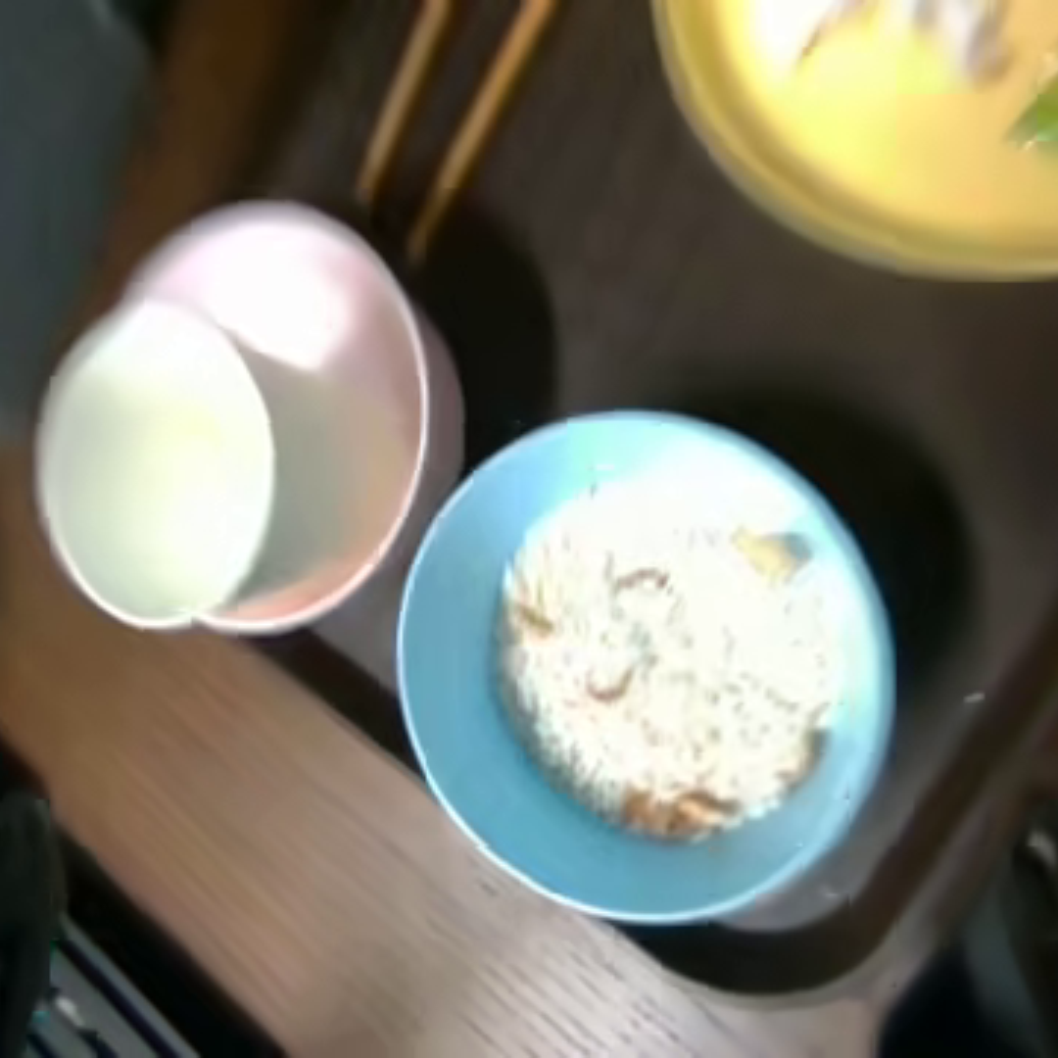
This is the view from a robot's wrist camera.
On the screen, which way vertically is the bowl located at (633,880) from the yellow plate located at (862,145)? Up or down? down
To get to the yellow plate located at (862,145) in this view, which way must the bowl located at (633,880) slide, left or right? right
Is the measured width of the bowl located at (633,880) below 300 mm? yes
